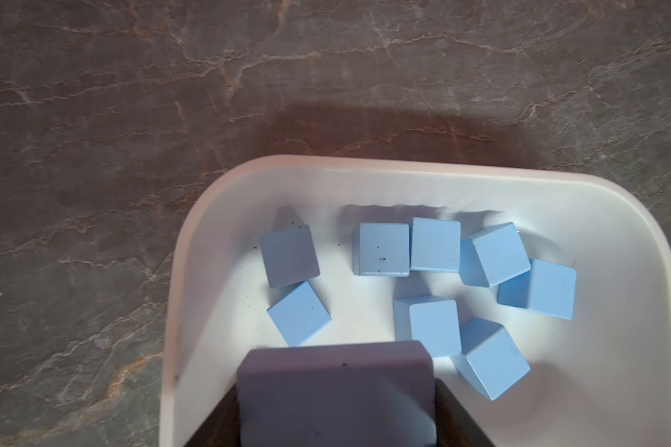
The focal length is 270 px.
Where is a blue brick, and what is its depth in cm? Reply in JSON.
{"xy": [541, 291], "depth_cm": 16.6}
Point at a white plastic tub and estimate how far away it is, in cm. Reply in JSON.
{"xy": [592, 419], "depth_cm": 16.0}
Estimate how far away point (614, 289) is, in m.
0.16
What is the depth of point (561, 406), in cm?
17.7
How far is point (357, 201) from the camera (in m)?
0.16
